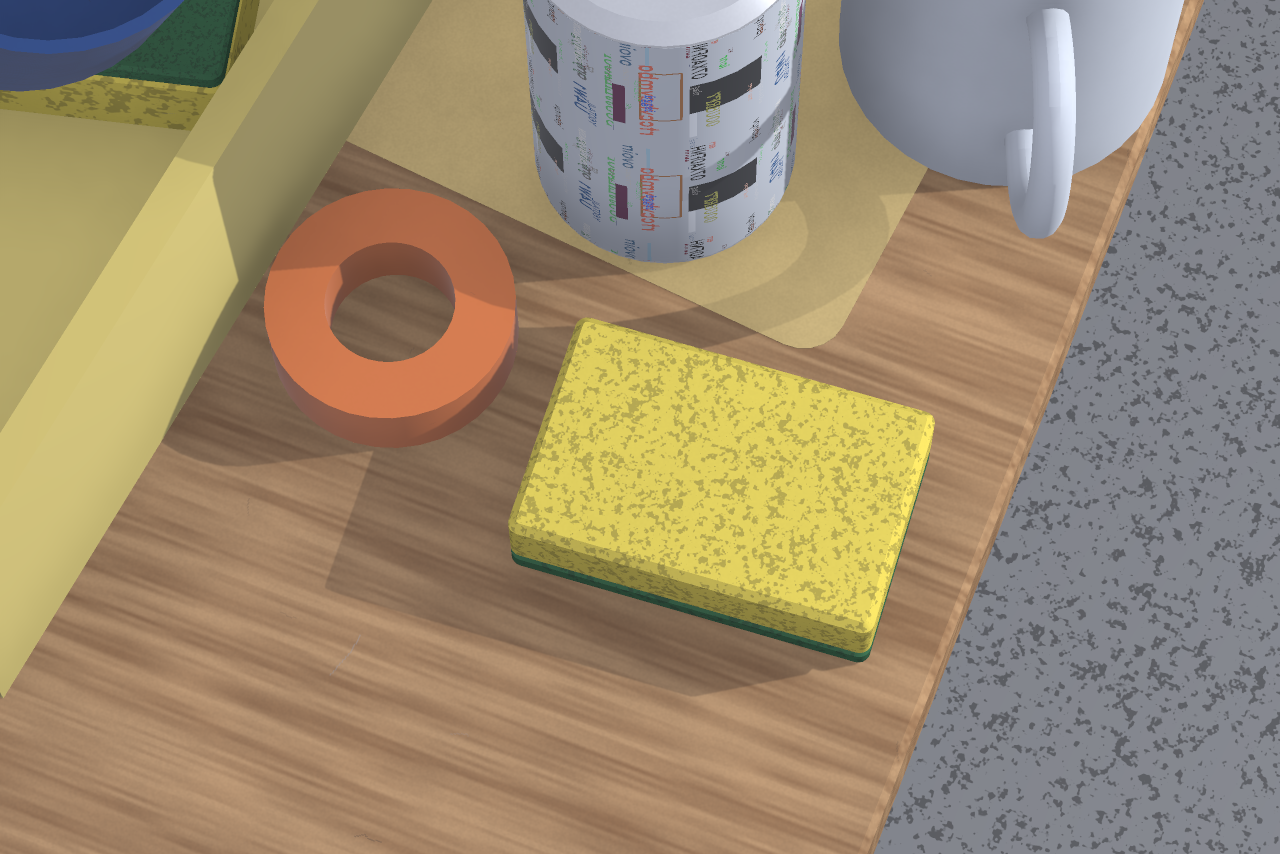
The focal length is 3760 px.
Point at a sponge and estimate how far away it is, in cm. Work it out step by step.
Location: (721, 489)
Endpoints: (538, 435), (903, 540)
Size in pixels = sqrt((903 - 538)^2 + (540 - 435)^2) = 380 px
True size: about 9.0 cm
Distance from the camera = focal length * true size / size in pixels = 3760 * 9.0 / 380 = 89.1 cm
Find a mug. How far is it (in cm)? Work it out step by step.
Location: (988, 79)
Endpoints: (868, 119), (1143, 119)
Size in pixels = 1143 - 868 = 275 px
True size: about 6.9 cm
Distance from the camera = focal length * true size / size in pixels = 3760 * 6.9 / 275 = 94.3 cm
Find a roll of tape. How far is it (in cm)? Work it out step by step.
Location: (370, 252)
Endpoints: (375, 190), (407, 446)
Size in pixels = sqrt((407 - 375)^2 + (446 - 190)^2) = 258 px
True size: about 6.4 cm
Distance from the camera = focal length * true size / size in pixels = 3760 * 6.4 / 258 = 93.3 cm
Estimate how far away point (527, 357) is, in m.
0.931
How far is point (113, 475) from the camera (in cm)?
90.0
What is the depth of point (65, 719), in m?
0.896
